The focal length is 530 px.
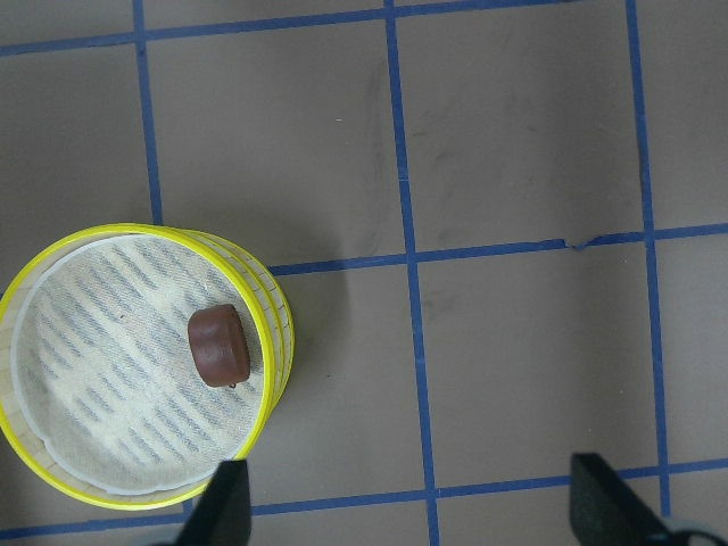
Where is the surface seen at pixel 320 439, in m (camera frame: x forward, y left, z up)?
(0.527, 0.051, -0.171)

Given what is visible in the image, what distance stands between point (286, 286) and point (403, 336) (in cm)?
12.6

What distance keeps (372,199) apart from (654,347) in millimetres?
319

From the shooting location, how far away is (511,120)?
1.690 feet

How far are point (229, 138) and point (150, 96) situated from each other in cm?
8.6

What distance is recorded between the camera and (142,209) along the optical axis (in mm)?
515

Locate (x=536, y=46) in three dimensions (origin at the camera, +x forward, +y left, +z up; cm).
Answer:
(51.2, -16.2, 21.8)

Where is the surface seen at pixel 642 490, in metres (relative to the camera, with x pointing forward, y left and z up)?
(0.533, -0.277, -0.225)

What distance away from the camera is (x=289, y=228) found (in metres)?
0.517

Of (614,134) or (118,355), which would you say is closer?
(118,355)

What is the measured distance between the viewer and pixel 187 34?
0.508 meters

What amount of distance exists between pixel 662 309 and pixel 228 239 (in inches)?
17.25

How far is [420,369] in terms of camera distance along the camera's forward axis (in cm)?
52.5

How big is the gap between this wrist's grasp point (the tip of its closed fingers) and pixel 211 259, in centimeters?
28.1

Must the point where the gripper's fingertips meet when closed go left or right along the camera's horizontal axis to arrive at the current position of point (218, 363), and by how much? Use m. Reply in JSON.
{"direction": "left", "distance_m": 0.128}

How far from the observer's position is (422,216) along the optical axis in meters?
0.518

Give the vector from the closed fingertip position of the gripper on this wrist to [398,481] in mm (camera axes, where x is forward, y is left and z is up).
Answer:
(370, -17, -154)

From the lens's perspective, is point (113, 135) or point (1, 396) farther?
point (113, 135)

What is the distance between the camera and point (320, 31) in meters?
0.509

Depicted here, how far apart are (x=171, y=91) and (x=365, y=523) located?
0.471 metres

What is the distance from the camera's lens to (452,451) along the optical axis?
529 millimetres

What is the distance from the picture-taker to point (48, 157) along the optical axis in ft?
1.680

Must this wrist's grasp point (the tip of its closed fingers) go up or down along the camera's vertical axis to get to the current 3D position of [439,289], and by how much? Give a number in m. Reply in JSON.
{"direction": "up", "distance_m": 0.040}

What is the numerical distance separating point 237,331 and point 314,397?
0.140m
